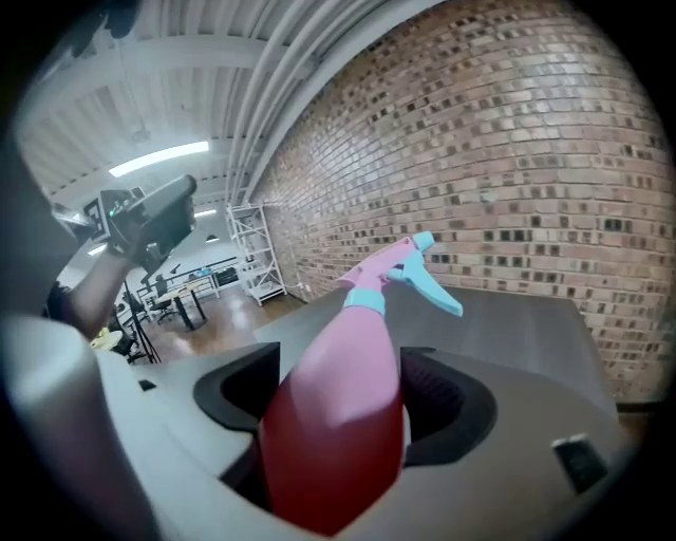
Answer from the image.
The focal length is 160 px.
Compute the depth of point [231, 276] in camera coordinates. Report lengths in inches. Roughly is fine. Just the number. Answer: 186
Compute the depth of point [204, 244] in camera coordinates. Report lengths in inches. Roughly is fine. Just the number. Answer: 165
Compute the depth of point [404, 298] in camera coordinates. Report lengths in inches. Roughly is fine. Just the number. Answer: 29
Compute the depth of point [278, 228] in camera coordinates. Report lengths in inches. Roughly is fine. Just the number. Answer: 99
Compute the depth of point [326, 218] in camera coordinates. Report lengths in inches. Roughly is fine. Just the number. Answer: 57
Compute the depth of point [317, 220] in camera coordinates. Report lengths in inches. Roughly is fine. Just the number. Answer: 62
